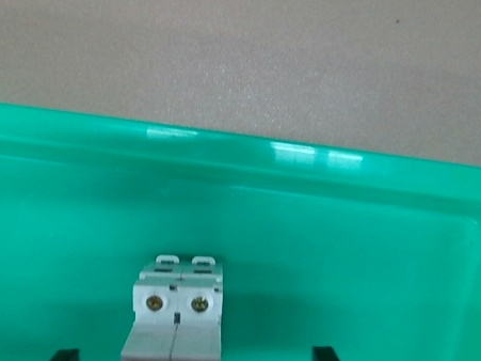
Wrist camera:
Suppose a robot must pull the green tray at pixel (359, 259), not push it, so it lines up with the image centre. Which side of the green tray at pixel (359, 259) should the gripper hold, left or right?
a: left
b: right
a

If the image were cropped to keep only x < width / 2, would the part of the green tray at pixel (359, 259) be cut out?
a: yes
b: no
a

